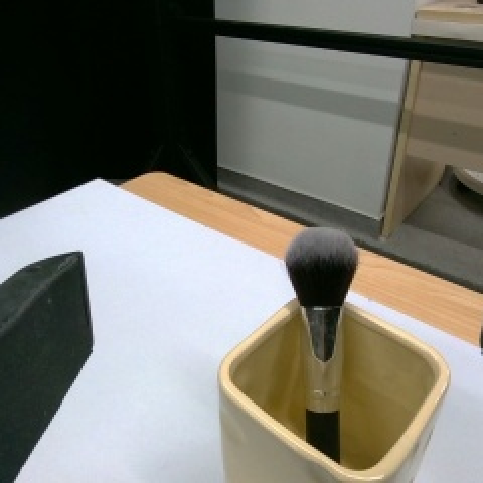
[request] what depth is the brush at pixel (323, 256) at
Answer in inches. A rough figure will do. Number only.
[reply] 8
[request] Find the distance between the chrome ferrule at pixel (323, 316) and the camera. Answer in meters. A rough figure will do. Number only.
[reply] 0.20
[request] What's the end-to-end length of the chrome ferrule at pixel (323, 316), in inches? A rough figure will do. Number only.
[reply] 2
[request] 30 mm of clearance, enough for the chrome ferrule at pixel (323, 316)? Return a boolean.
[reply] True
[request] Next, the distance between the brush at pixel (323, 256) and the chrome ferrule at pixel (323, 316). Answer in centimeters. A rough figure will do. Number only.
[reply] 3
